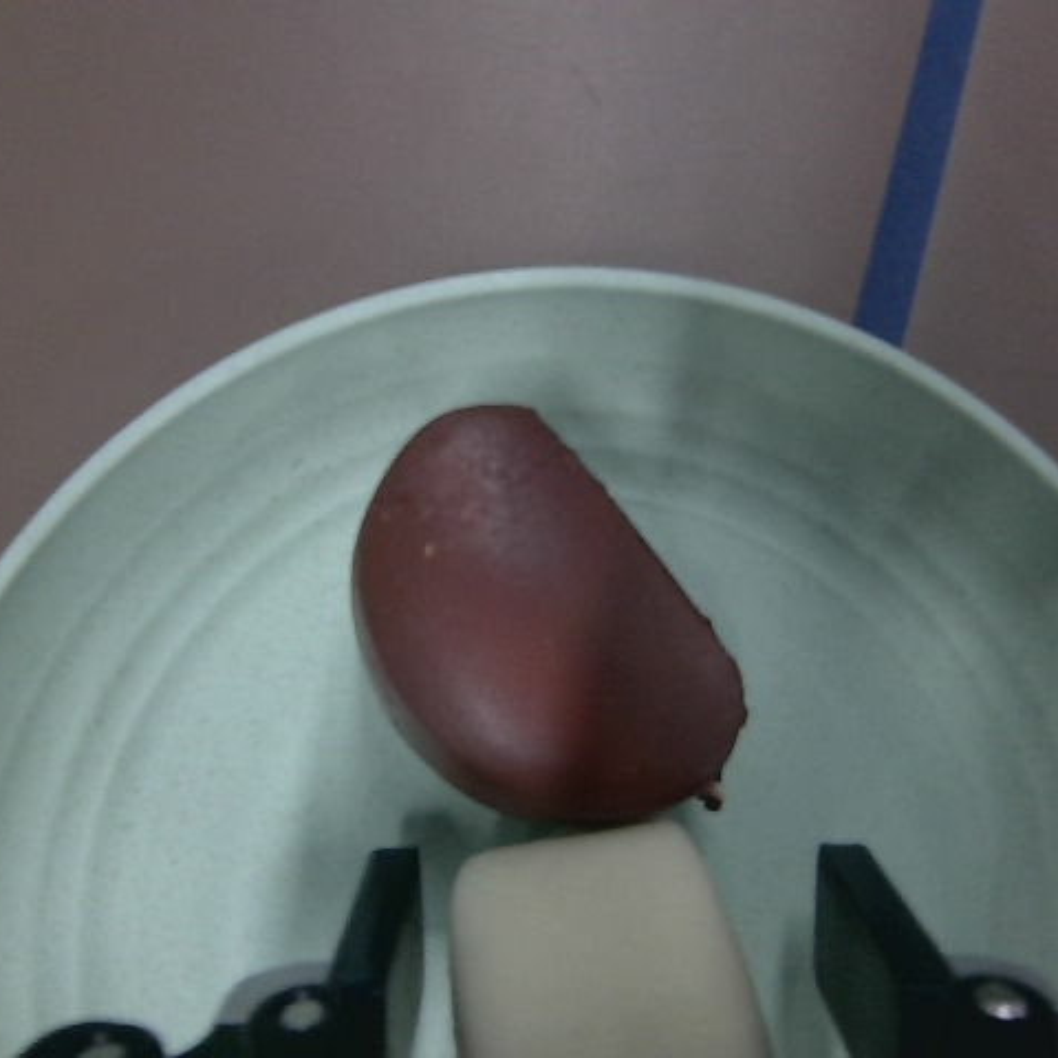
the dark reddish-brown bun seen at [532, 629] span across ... 58 mm.
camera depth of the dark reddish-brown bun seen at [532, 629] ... 131 mm.
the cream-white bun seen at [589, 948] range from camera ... 118 mm.
